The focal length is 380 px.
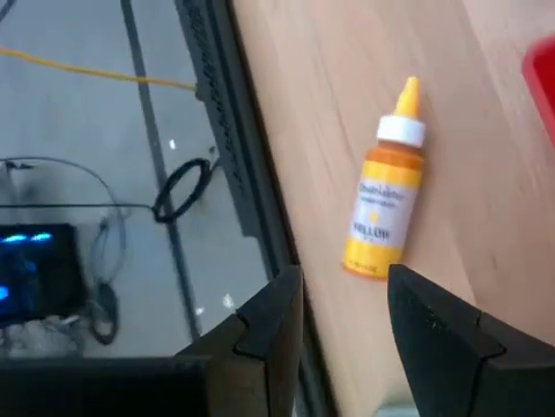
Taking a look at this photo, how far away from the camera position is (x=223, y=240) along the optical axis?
148.1 centimetres

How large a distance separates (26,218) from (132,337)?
119.8 centimetres

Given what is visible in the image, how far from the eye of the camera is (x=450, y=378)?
2.56 inches

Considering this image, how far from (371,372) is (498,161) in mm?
151

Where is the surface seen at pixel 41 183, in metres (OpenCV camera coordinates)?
(-1.447, -0.152, 2.411)

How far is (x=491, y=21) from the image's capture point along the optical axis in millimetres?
197

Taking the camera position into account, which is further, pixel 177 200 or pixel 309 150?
pixel 177 200

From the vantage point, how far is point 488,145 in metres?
0.20

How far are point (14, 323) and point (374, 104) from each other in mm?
2193

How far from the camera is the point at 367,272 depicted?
20.6 centimetres

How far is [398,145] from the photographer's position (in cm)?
20.0

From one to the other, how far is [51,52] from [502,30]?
2.75 m

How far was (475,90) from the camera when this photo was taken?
0.20 metres

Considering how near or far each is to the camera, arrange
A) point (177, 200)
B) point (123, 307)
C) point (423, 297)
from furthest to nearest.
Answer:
1. point (123, 307)
2. point (177, 200)
3. point (423, 297)

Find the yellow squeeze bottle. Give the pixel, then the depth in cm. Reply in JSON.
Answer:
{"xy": [383, 198], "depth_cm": 20.1}

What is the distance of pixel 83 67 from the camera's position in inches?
83.82

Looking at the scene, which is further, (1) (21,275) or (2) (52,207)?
(2) (52,207)

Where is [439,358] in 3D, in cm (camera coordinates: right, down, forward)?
(3.1, 2.9, 6.9)
